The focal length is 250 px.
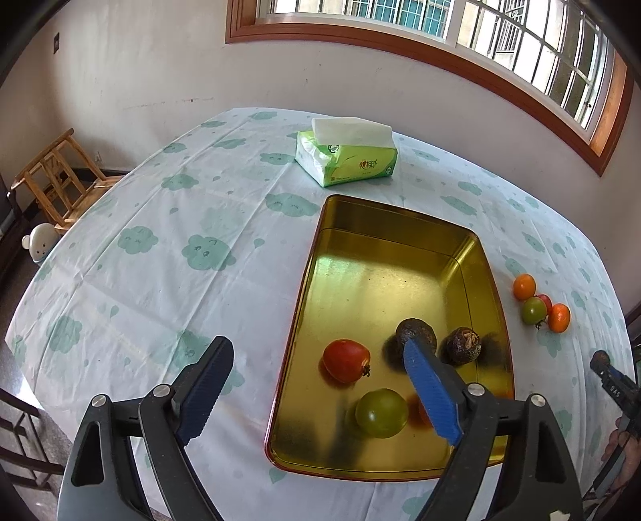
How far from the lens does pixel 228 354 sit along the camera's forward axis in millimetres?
102

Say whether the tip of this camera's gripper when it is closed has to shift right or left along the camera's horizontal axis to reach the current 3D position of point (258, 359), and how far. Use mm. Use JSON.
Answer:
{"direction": "left", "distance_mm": 47}

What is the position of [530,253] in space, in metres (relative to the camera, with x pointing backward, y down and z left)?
(-0.318, -0.034, -0.377)

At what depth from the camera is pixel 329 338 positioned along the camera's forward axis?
0.654ft

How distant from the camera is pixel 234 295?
0.702ft

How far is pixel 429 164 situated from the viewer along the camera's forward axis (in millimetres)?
437

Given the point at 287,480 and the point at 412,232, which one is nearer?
the point at 287,480

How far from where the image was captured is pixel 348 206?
0.802ft

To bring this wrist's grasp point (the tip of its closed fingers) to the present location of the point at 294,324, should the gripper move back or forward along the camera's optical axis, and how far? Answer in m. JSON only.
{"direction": "forward", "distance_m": 0.020}

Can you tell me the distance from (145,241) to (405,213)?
0.298m

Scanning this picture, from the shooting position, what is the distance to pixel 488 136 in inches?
23.26

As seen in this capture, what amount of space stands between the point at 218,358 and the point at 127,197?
35.5 centimetres

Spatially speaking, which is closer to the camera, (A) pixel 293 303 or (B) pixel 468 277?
(A) pixel 293 303

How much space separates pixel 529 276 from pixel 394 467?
281 millimetres

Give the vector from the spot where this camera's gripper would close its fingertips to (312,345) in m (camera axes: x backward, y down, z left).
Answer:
(-0.063, 0.024, 0.005)

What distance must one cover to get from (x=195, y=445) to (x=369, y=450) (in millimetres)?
129

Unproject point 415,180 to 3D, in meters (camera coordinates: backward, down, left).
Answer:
(-0.384, -0.160, -0.168)

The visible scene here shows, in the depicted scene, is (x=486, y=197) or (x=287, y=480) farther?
(x=486, y=197)

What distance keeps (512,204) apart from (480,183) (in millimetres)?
93

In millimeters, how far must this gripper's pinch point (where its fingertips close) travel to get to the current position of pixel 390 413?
74

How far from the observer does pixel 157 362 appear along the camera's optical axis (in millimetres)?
165

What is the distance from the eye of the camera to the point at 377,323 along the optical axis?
21.2 centimetres

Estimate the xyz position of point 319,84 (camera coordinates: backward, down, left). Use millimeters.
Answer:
(-647, -626, -1)

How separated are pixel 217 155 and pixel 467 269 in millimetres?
419

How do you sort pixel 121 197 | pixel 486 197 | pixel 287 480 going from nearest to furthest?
pixel 287 480, pixel 121 197, pixel 486 197

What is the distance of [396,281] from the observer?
0.799 ft

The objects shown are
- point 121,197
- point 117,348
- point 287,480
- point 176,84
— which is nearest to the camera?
point 287,480
